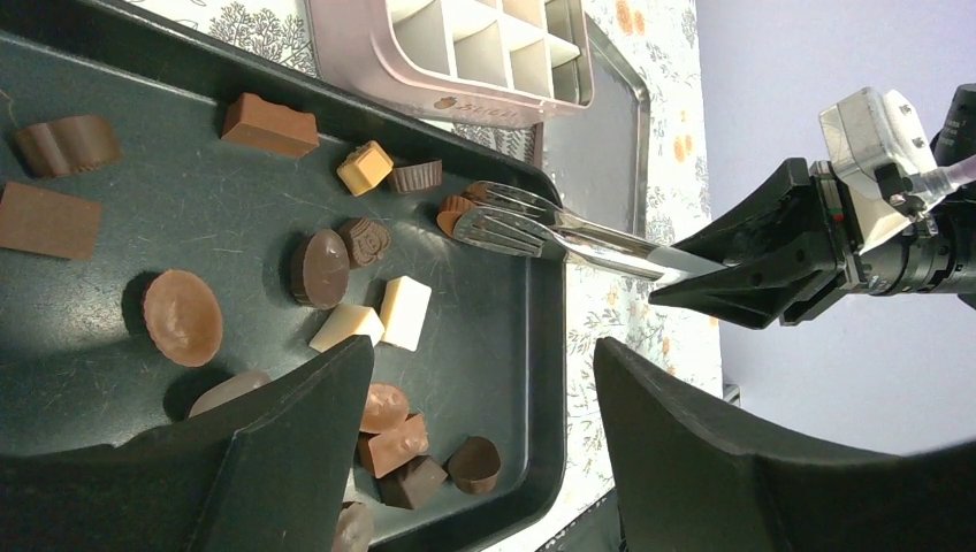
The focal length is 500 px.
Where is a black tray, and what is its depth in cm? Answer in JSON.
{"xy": [214, 204], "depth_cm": 20.8}
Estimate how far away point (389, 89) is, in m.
0.241
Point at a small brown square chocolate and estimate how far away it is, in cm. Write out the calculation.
Location: (48, 221)
Edge pixels: (42, 253), (53, 192)
Size in the image = √((53 - 42)² + (253 - 192)²) = 62 px
Actual size ≈ 2.0 cm
Distance from the camera = focal length × actual size / size in the image = 500 × 2.0 / 62 = 16.1 cm
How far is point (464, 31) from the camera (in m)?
0.285
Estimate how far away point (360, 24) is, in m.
0.221
